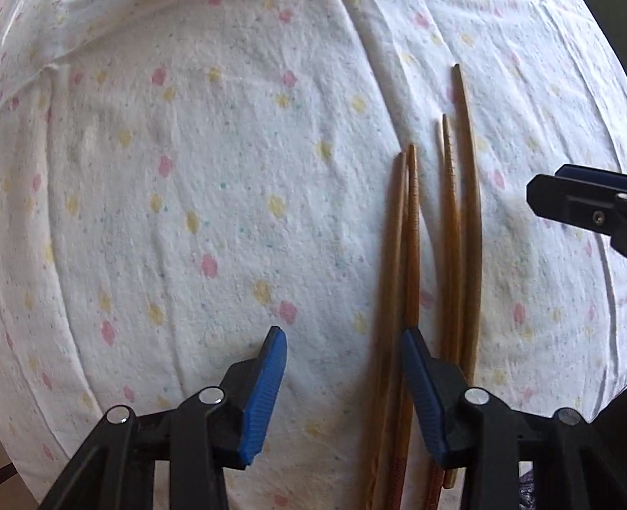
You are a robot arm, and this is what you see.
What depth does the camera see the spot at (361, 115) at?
134 mm.

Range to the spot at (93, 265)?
124 mm.

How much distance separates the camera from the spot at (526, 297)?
139 mm.

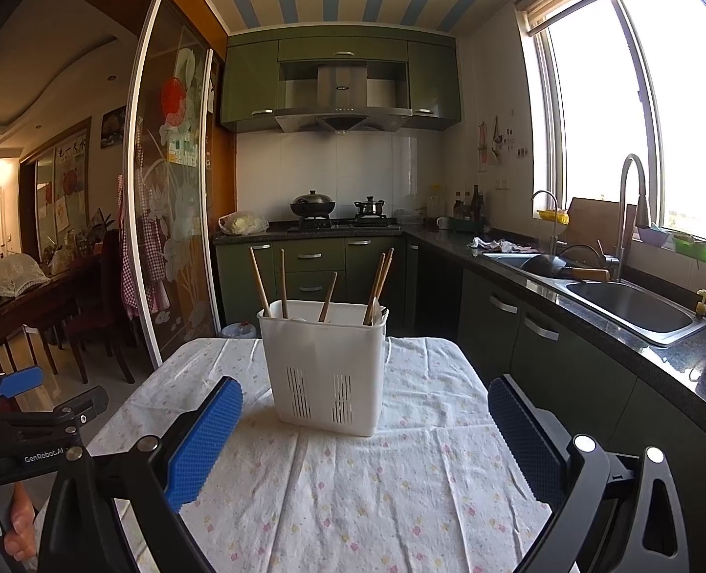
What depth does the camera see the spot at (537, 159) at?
1284 mm.

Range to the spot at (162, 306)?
1223 mm.

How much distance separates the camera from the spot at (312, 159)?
2271 mm.

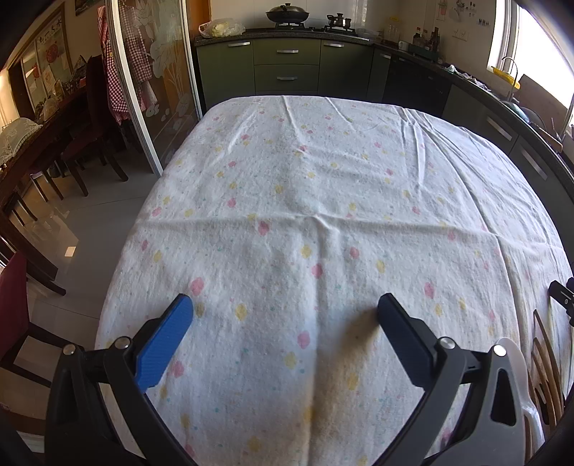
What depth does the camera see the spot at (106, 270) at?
888 mm.

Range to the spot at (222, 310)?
111 mm.

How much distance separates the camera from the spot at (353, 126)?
234 mm.

